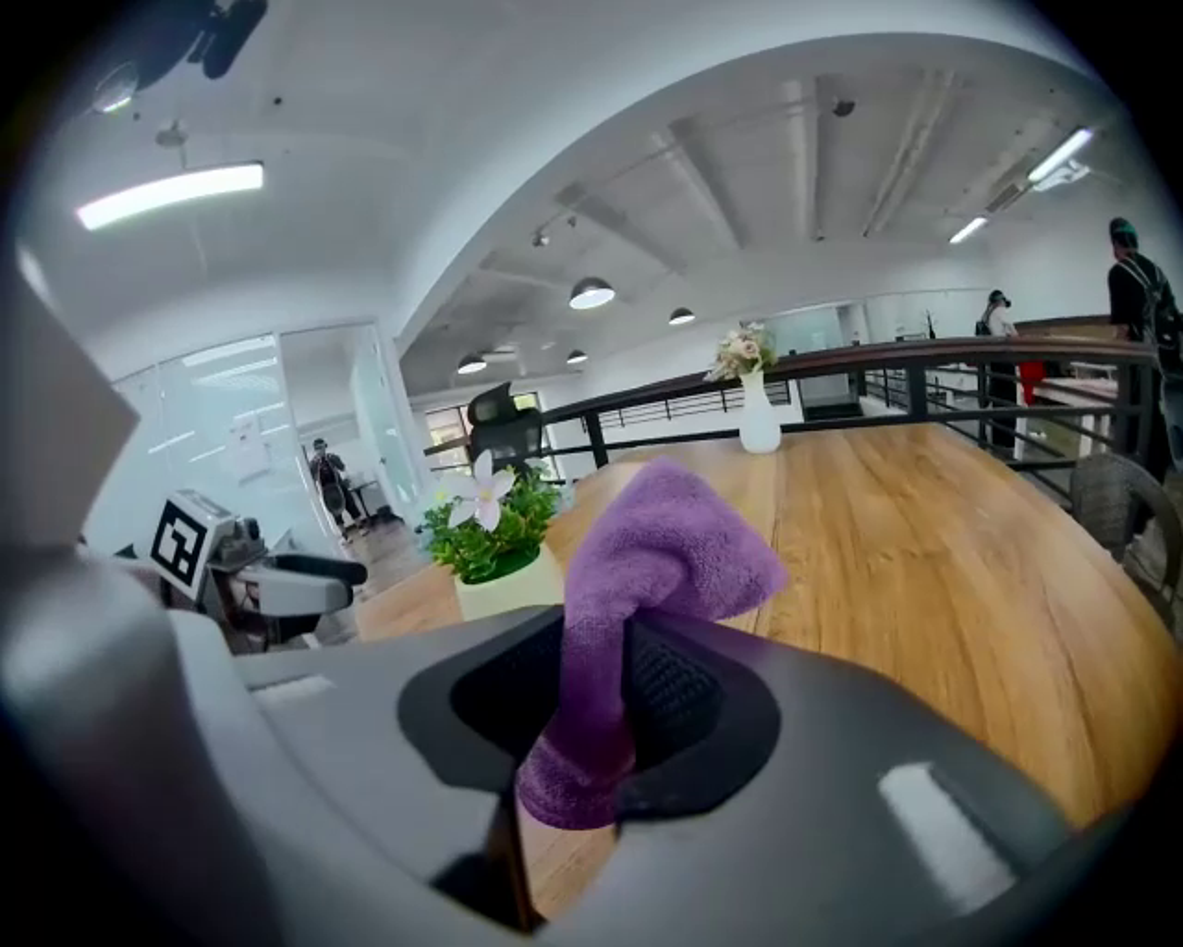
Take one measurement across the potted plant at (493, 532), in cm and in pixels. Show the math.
Actual size ≈ 13.5 cm
Edge pixels: (427, 545), (548, 522)
Apparent size = √((548 − 427)² + (545 − 522)²) = 123 px
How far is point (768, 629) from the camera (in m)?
0.206
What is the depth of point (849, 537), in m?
0.274
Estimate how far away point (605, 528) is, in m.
0.105
